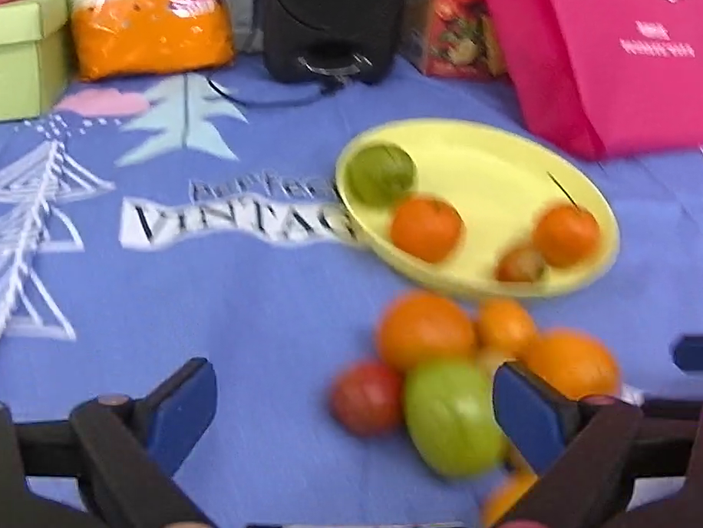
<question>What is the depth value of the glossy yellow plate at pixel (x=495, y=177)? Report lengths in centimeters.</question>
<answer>40.9 cm</answer>
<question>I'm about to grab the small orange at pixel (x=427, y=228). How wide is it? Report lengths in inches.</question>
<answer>1.5 in</answer>
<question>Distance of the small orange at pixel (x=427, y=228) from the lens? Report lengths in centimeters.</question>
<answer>30.7 cm</answer>
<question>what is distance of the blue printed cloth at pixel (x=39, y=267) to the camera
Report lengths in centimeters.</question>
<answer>27.3 cm</answer>
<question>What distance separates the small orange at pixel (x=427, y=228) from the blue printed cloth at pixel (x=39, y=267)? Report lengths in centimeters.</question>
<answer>21.2 cm</answer>
